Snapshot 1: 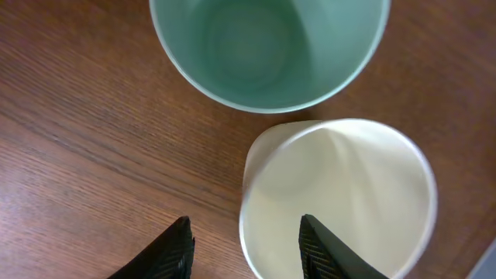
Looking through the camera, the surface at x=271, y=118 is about 0.17 m away.
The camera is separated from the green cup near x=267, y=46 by 0.16 m.
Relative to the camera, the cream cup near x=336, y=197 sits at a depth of 0.17 m.
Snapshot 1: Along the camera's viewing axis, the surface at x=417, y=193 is 0.10 m out.
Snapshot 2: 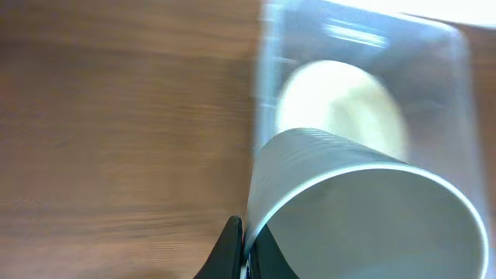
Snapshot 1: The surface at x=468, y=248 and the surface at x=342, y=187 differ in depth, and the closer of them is the surface at x=342, y=187.
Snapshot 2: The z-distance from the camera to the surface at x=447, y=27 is 0.34 m.
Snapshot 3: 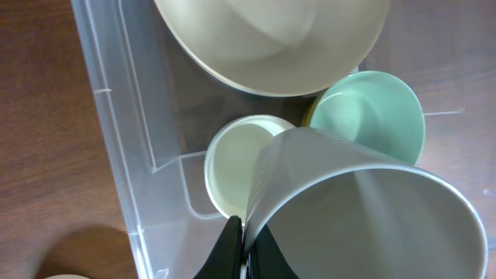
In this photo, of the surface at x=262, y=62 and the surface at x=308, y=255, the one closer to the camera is the surface at x=308, y=255.
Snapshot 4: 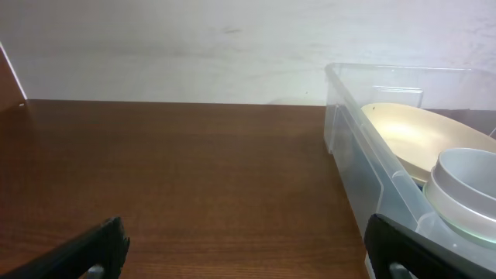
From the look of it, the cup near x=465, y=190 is 0.19 m from the camera.
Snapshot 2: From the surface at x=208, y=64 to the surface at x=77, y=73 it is 0.19 m.
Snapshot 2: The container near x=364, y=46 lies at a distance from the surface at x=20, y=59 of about 0.49 m.
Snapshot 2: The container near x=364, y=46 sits 0.37 m from the camera.
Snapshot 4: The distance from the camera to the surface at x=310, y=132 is 0.51 m.
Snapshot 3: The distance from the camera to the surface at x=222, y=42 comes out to 0.23 m.
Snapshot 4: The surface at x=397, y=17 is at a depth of 0.53 m.
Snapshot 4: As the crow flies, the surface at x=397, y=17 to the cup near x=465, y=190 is 0.47 m.
